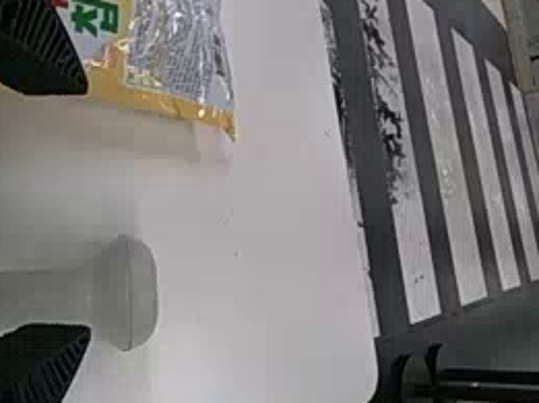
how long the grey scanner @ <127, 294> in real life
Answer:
2.6 inches.
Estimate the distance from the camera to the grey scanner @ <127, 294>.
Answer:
9.8 inches.
